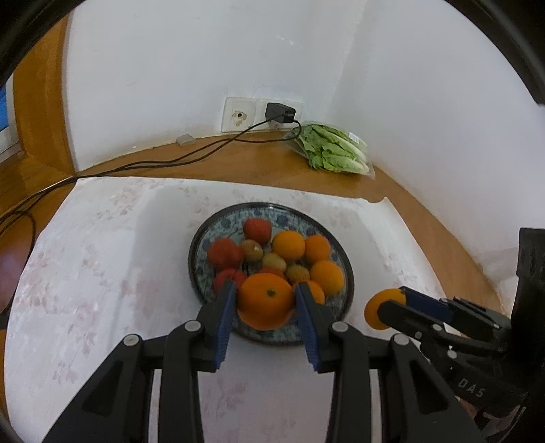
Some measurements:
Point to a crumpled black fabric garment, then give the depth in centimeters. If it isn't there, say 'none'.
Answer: none
What's the distance to pixel column 265, row 133 from the camera position?
Answer: 51.4 centimeters
Could you estimate how far pixel column 280, row 379 is from the camera?
Answer: 14.5 centimeters
Which of pixel column 184, row 216 and the blue patterned plate is at the greater distance from the camera? If it isn't there, say 'none'.
Answer: Pixel column 184, row 216
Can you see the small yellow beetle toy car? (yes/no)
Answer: No
